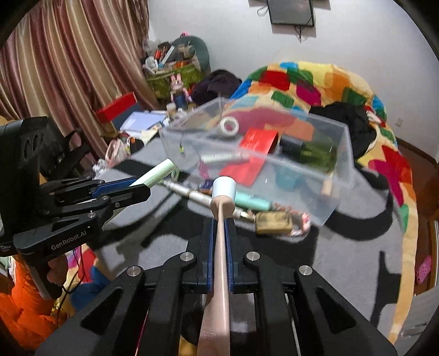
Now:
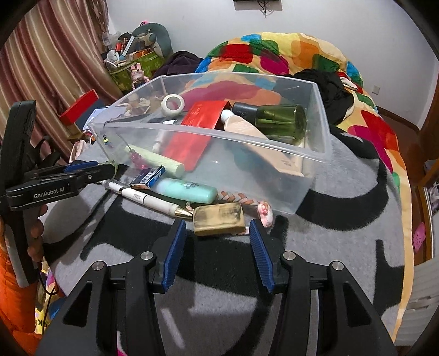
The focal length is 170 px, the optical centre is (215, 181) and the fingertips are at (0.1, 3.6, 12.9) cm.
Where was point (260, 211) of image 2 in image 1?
[303, 220]
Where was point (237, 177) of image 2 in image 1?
[284, 194]
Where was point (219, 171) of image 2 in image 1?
[270, 188]
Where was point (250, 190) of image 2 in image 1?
[295, 205]
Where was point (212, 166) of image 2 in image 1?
[265, 183]
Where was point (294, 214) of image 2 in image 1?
[322, 225]
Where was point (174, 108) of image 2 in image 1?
[229, 130]
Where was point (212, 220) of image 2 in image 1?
[270, 223]
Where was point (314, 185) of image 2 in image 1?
[339, 206]
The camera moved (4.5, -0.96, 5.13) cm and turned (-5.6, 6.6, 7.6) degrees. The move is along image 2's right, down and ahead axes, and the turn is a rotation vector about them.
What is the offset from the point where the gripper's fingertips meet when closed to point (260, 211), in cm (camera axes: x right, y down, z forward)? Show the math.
Match in image 1: (303, 220)
Lens distortion: too large to triangulate
Estimated depth ~ 12.4 cm
Right of the camera ~ 3.4 cm
Down from the camera ~ 2.3 cm
From the fingertips = (right, down, depth) - fingertips = (3.4, 2.3, 12.4) - (0.1, 3.6, 12.9) = (3.3, -1.3, -0.5) cm
Between the fingers? maybe
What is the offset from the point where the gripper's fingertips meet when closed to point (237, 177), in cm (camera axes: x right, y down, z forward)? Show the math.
Match in image 1: (284, 194)
Lens distortion: too large to triangulate
Estimated depth ~ 13.0 cm
Right of the camera = (x - centre x) * depth / focal length = (237 - 215) * 13.0 / 170 = 1.7 cm
Down from the camera = (y - centre y) * depth / focal length = (177 - 181) * 13.0 / 170 = -0.3 cm
From the fingertips = (right, down, depth) - fingertips = (1.7, -0.3, 13.0) - (0.1, 3.6, 12.9) = (1.6, -3.9, 0.1) cm
Between the fingers? no
